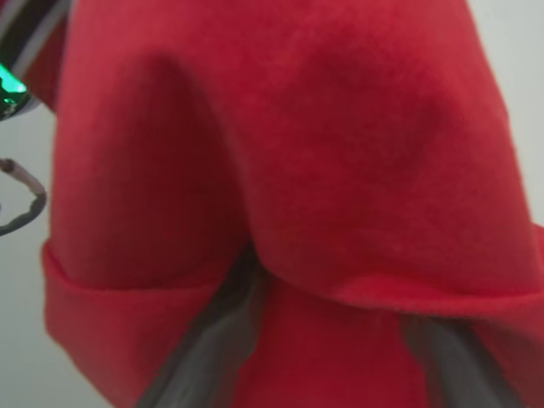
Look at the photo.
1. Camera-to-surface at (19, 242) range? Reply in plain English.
The camera is separated from the surface at (19, 242) by 55.4 centimeters.
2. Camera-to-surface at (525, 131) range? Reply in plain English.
The camera is separated from the surface at (525, 131) by 37.8 centimeters.
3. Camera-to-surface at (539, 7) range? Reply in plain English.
The camera is separated from the surface at (539, 7) by 34.6 centimeters.
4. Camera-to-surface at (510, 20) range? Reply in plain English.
The camera is separated from the surface at (510, 20) by 37.3 centimeters.
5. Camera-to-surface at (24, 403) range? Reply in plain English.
The camera is separated from the surface at (24, 403) by 53.6 centimeters.
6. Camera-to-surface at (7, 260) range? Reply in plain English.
The camera is separated from the surface at (7, 260) by 54.7 centimeters.
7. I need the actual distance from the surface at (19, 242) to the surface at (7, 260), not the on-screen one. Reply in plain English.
The distance separating the surface at (19, 242) and the surface at (7, 260) is roughly 2.8 centimeters.
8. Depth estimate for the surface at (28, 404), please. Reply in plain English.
Measured from the camera, the surface at (28, 404) is 53.6 centimeters away.
